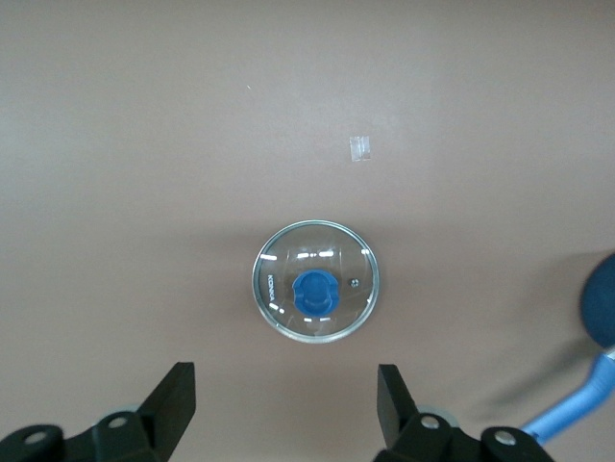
Find the distance between the spot at (246, 80) and the camera. A rough figure will do. Tell me briefly.
About 46 cm from the camera.
What's the depth to the spot at (323, 302)? A rough figure will do. Tell me briefly.
The spot at (323, 302) sits about 46 cm away.
How much is the distance from the spot at (323, 302) to the spot at (402, 193)? A rough figure will do. Tell me briefly.
The distance is about 17 cm.
